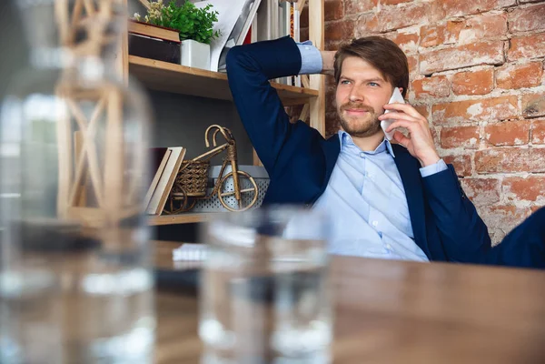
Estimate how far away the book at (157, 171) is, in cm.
180.3
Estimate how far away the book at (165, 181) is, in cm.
177.2
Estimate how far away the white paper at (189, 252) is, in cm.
72.4
